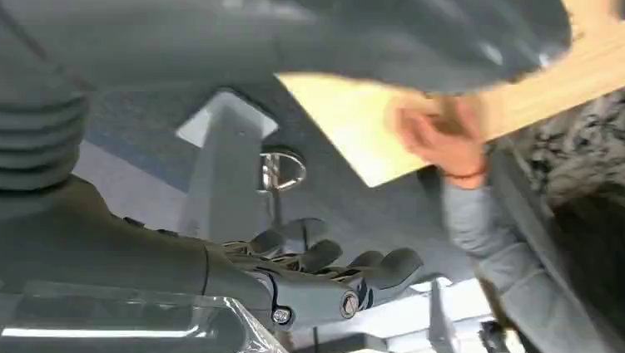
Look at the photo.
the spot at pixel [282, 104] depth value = 1264 mm.
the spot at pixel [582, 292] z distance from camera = 536 mm.
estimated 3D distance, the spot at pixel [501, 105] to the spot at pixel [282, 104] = 875 mm.
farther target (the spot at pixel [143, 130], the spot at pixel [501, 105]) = The spot at pixel [143, 130].
